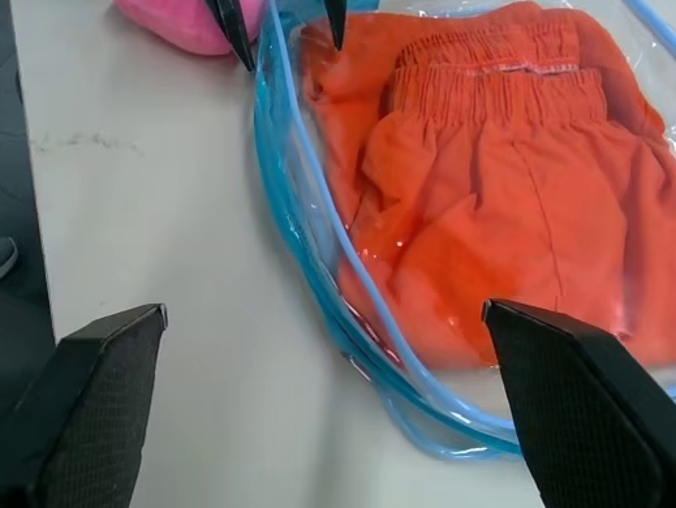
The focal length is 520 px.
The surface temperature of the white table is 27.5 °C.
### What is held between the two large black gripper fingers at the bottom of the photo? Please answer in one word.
Nothing

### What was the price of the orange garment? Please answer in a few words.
The photo cannot show that.

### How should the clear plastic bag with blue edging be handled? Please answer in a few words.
Grip the edge gently; avoid tearing.

### How far back from the lens is the cloth at pixel (509, 196)?
216 mm.

### does the spot at pixel (649, 321) exceed 85 mm in distance from the camera
Yes.

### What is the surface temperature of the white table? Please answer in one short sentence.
The surface temperature of the white table is 27.5 °C.

### Looking at this photo, what's the depth of the spot at pixel (31, 35)?
284 mm.

